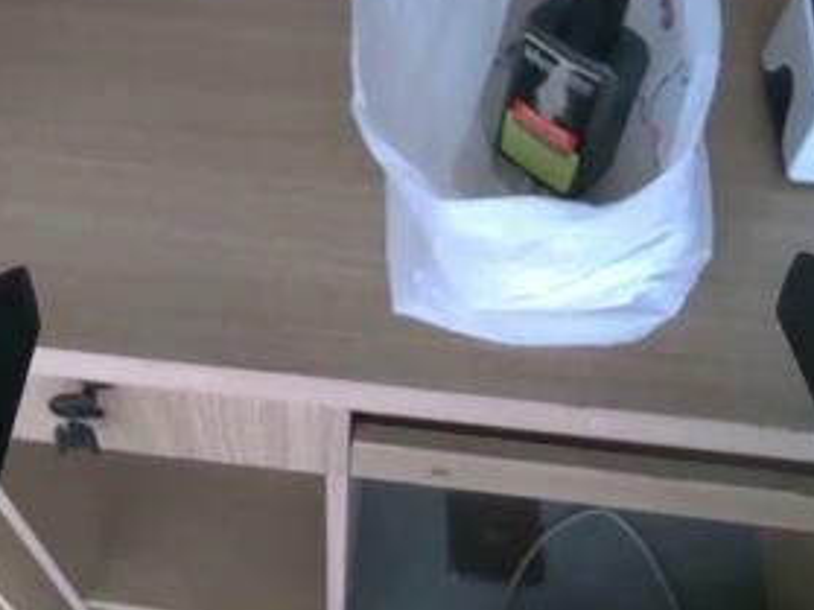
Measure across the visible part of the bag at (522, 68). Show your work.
True size ~ 16.5 cm
Edge pixels: (354, 68), (716, 68)
Size in pixels = 716 - 354 = 362 px
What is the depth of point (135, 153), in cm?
56.0
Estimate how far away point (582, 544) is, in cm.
113.7
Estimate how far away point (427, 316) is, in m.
0.478
